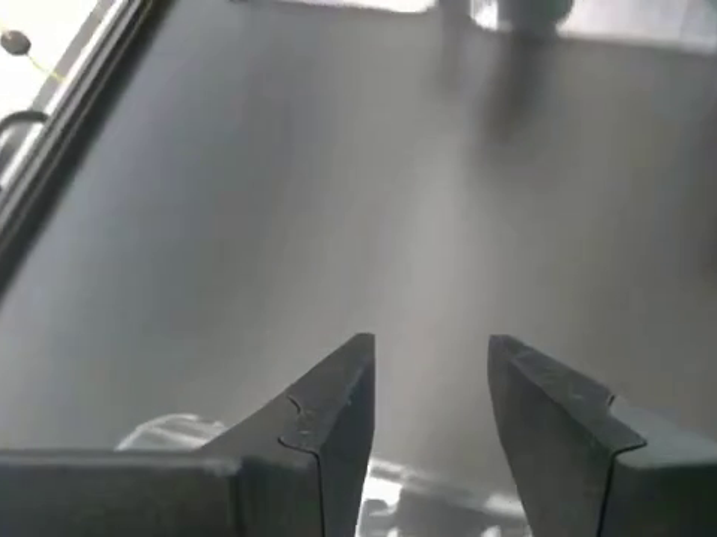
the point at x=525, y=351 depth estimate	3.6 inches
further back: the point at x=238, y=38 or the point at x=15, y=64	the point at x=15, y=64
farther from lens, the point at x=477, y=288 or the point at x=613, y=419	the point at x=477, y=288
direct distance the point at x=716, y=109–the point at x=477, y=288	9.5 inches
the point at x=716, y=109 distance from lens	13.9 inches
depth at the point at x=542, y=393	3.0 inches
